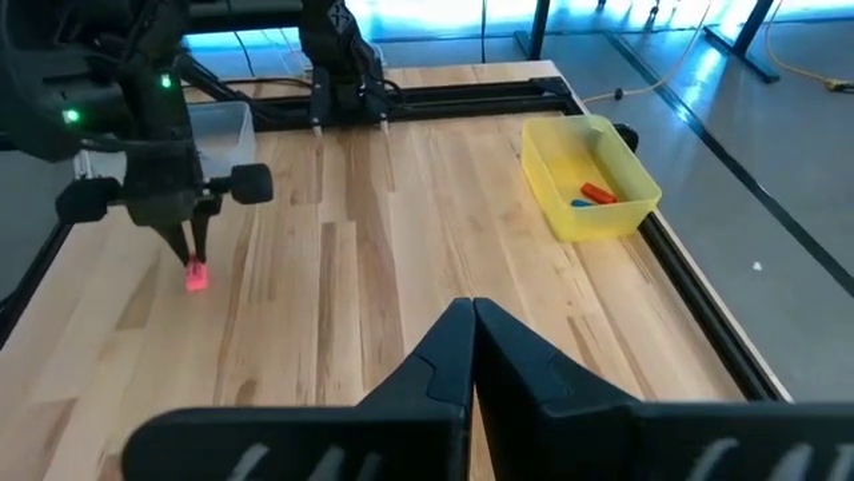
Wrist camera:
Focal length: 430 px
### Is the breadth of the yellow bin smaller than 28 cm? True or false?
true

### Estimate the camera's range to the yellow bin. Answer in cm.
~65.9 cm

